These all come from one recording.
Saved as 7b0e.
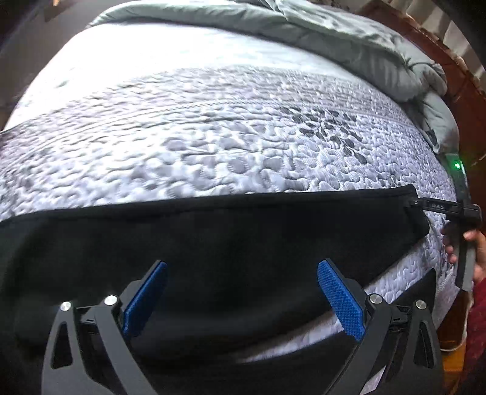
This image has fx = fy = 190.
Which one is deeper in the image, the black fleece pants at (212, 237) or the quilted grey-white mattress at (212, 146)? the quilted grey-white mattress
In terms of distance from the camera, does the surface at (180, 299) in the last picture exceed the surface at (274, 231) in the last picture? no
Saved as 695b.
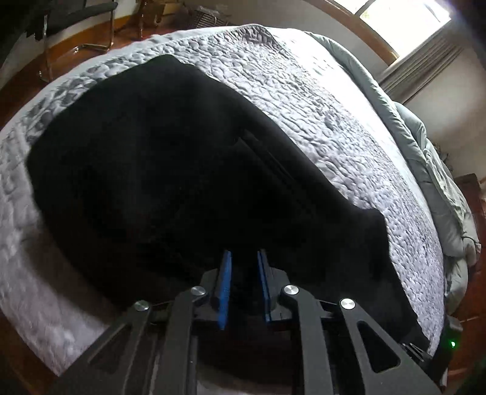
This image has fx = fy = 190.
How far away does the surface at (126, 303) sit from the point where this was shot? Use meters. 0.091 meters
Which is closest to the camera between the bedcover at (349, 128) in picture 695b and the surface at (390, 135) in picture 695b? the bedcover at (349, 128) in picture 695b
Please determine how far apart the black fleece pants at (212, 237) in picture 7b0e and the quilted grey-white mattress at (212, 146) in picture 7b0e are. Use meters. 0.117 meters
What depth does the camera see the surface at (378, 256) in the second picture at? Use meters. 0.196 meters
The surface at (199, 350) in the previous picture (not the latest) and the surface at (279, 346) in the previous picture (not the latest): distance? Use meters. 0.079 meters
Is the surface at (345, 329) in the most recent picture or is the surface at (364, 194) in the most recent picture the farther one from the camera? the surface at (364, 194) in the most recent picture
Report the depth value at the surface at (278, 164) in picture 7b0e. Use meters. 0.228 meters
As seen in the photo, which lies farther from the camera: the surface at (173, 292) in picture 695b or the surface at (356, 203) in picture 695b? the surface at (356, 203) in picture 695b
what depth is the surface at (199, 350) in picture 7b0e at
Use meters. 0.128 meters
